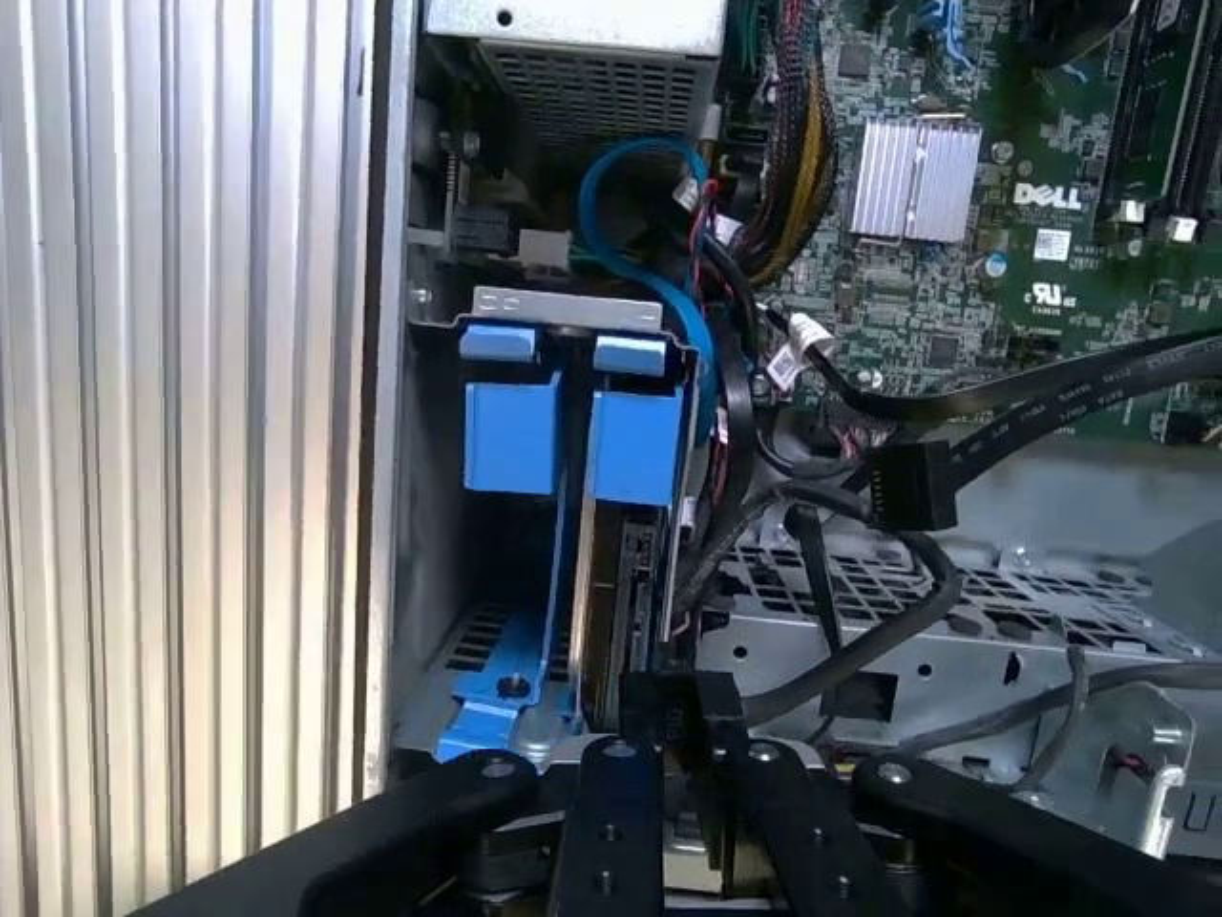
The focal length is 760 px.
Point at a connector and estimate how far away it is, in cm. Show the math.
Position in the image: (909, 472)
Edge pixels: (908, 444), (916, 530)
Span in the image = √((916 - 908)² + (530 - 444)²) = 86 px
Real span ≈ 1.3 cm
Depth = focal length · real span / span in the image = 760 · 1.3 / 86 = 11.5 cm
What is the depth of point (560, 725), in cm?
21.3
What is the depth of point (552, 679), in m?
0.235
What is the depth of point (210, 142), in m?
0.324
